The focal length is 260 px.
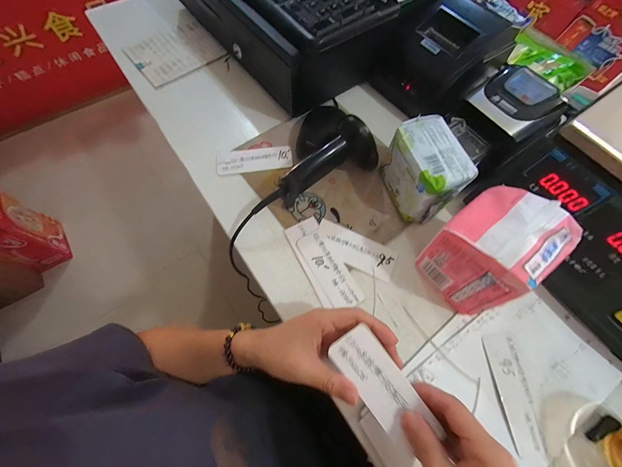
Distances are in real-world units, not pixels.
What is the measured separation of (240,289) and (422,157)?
0.903 metres

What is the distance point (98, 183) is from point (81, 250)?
2.328 feet

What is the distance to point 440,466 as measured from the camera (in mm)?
187

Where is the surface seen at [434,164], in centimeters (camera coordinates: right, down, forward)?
(14.0, -7.8, 29.8)

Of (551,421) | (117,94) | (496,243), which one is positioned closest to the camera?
(496,243)

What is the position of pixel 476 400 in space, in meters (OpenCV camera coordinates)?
(0.176, 0.177, 0.281)

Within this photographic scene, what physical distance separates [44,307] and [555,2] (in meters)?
2.795

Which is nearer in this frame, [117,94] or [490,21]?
[490,21]

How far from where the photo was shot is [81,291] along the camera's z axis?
1.140 m

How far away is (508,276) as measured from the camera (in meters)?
0.233

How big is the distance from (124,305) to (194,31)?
3.388 feet

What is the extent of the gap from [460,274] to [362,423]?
18.3 cm

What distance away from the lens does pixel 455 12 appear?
1.327 ft

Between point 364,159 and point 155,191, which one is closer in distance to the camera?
point 364,159

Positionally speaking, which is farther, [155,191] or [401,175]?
[155,191]

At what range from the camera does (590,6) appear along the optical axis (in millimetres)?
1247

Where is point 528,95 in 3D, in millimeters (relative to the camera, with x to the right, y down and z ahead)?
(296, -187, 359)

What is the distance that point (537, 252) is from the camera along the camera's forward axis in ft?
0.763

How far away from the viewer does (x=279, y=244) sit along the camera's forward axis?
346 millimetres

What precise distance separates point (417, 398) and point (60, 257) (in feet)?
4.709

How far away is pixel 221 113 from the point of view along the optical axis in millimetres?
455

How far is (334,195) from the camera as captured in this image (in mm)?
377

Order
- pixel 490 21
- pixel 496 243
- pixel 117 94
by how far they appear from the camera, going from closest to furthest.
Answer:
pixel 496 243, pixel 490 21, pixel 117 94
